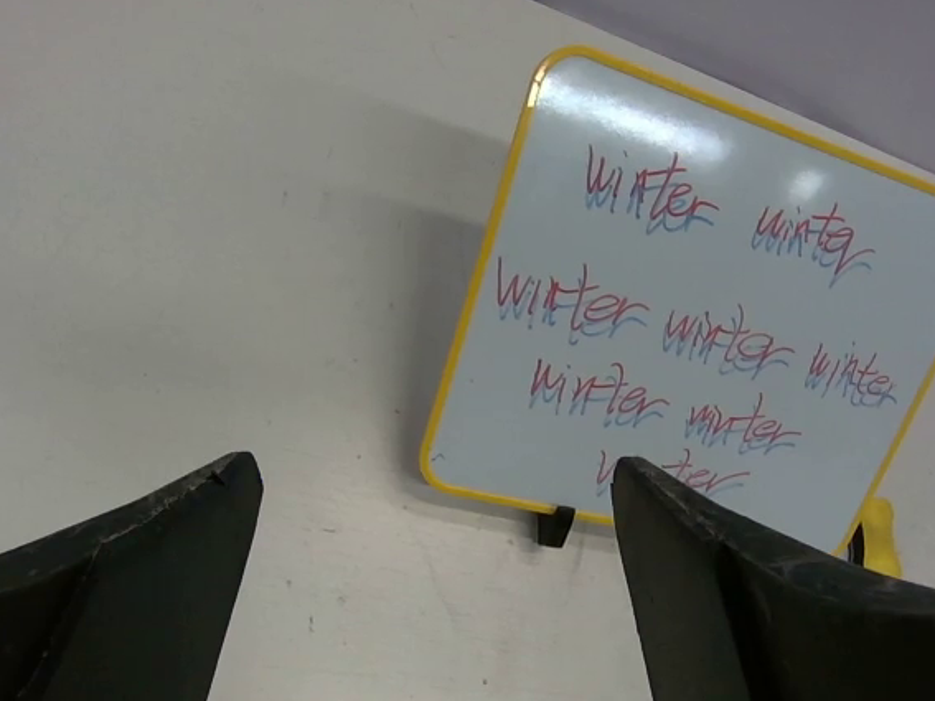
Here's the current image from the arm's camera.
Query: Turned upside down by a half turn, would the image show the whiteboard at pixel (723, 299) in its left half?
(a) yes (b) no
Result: a
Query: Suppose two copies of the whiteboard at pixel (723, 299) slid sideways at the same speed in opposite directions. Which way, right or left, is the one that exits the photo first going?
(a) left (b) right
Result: b
